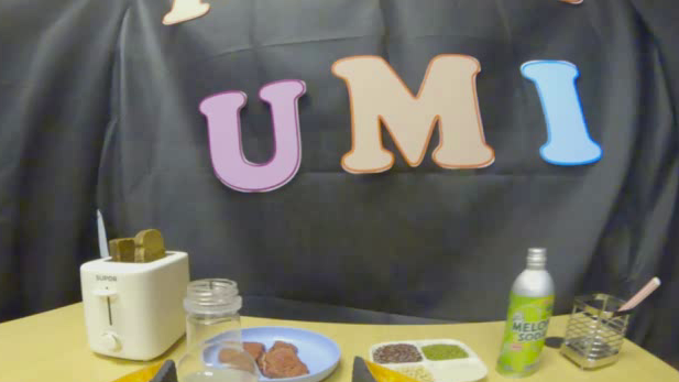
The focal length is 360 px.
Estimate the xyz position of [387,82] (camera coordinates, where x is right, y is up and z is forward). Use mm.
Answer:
(113, 274, 761)

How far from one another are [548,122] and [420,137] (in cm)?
29.4

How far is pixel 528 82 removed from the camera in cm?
69.4

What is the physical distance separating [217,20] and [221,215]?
0.67 metres

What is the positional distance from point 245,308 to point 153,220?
0.38 metres

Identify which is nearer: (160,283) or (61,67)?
(160,283)

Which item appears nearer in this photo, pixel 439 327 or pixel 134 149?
pixel 439 327

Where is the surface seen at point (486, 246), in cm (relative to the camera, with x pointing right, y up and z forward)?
(29.9, -11.7, 67.5)

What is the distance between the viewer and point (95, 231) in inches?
34.30

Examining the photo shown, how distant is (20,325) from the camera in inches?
15.91

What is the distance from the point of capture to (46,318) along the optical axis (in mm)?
460

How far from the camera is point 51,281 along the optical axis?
0.69 meters

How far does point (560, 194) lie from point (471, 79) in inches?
12.90

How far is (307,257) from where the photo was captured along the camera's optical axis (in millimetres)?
765

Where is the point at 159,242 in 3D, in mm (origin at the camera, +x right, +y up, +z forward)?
(-283, -91, 513)

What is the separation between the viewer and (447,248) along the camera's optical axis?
27.36 inches

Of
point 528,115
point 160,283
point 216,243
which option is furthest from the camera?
point 216,243

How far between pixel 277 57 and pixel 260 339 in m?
0.74

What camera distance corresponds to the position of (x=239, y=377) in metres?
0.18

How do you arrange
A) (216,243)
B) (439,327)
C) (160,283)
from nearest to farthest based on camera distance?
(160,283) < (439,327) < (216,243)

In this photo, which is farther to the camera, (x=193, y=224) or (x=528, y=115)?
(x=193, y=224)

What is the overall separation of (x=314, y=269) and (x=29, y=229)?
2.380ft

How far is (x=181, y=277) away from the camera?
1.665 feet
